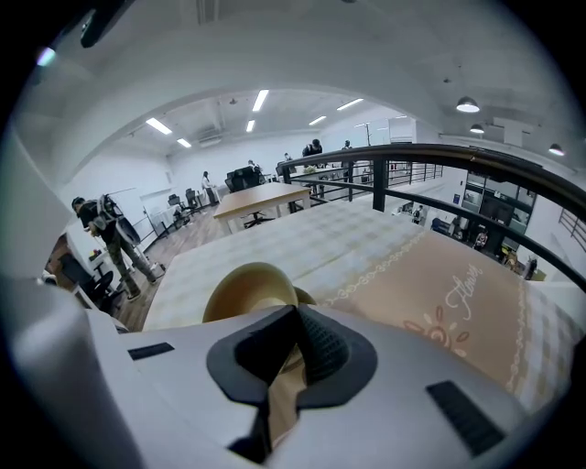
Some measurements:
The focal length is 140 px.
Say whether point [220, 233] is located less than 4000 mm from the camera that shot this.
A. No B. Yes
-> B. Yes
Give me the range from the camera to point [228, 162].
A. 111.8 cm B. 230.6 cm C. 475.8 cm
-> C. 475.8 cm
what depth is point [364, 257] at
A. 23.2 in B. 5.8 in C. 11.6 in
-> C. 11.6 in
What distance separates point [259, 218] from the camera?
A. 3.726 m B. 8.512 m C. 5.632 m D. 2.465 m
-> D. 2.465 m
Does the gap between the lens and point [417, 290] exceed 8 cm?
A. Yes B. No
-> A. Yes
